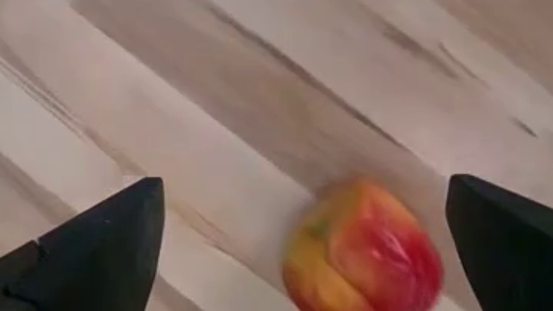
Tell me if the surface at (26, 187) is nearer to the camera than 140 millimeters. no
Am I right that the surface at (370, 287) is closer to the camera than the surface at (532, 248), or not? no
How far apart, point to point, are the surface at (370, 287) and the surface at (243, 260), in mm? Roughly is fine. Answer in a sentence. It's about 88 millimeters.
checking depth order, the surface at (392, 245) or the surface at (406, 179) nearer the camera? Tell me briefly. The surface at (392, 245), I think.
